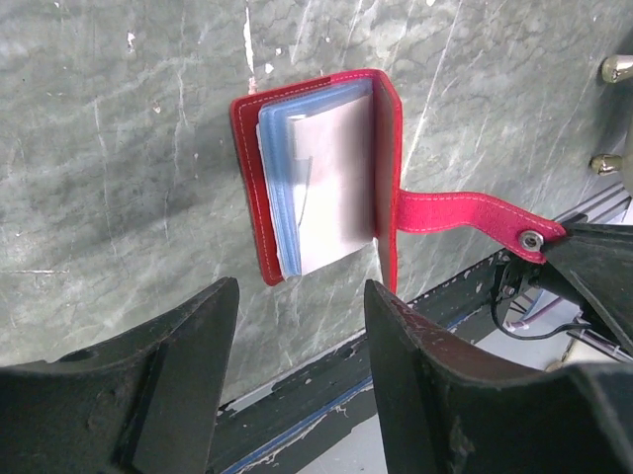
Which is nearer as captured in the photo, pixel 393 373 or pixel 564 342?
pixel 393 373

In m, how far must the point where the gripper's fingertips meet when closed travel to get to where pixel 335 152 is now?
0.076

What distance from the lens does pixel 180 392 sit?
0.090 meters

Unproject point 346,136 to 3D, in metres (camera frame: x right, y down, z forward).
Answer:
(0.015, -0.051, 0.192)

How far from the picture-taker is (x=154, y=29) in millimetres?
144

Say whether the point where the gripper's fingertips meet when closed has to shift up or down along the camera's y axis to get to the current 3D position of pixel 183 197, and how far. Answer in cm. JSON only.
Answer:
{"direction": "up", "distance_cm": 3.8}

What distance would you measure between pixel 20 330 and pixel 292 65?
165 millimetres

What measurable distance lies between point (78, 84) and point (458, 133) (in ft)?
0.788

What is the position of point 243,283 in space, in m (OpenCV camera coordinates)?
(-0.040, 0.025, 0.218)

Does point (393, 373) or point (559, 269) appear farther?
point (559, 269)

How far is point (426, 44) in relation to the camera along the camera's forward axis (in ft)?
0.753

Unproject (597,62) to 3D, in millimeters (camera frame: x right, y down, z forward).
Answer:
(274, -172, 371)

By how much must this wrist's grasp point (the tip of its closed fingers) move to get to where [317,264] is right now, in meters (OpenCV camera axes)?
(0.000, -0.005, 0.075)

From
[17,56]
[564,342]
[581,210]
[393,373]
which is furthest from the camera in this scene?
[564,342]

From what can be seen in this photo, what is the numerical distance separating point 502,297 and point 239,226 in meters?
0.346

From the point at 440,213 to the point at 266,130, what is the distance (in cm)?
8.4

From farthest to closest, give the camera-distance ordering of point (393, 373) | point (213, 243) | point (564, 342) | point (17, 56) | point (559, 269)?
1. point (564, 342)
2. point (213, 243)
3. point (559, 269)
4. point (17, 56)
5. point (393, 373)

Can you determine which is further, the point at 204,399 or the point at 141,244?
the point at 141,244

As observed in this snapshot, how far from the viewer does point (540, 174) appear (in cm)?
39.2

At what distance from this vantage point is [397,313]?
10.3cm

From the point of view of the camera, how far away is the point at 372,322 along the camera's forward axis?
129 millimetres

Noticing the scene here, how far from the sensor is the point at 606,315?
6.05 inches

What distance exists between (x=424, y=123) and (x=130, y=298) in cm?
20.5

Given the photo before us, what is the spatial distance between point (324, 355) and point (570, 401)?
0.268 m

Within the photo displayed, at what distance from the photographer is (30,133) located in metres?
0.134

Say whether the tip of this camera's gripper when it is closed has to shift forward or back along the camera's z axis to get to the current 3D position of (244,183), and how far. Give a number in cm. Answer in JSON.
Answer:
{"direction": "forward", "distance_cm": 4.4}

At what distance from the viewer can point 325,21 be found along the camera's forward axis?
185 mm
